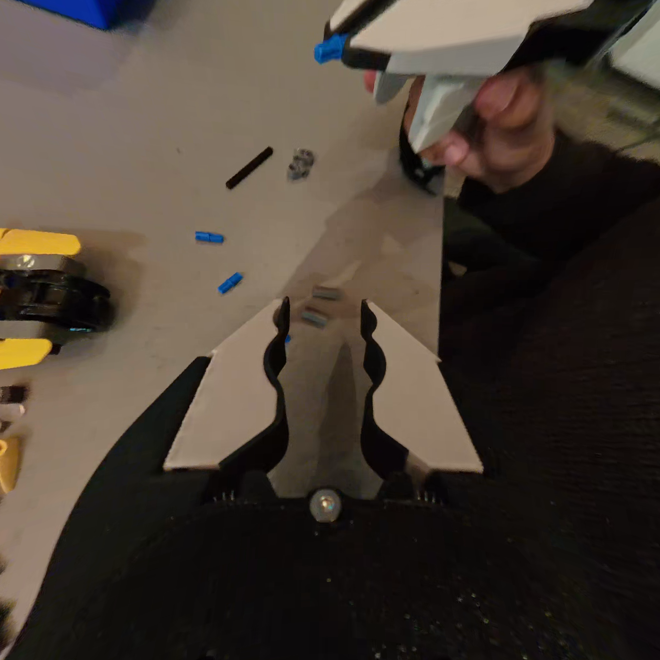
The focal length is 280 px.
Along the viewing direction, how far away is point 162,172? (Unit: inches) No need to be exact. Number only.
7
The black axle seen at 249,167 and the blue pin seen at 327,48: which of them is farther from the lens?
black axle
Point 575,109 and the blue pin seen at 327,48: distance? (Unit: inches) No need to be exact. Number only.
101
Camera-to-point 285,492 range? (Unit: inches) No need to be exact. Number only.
6
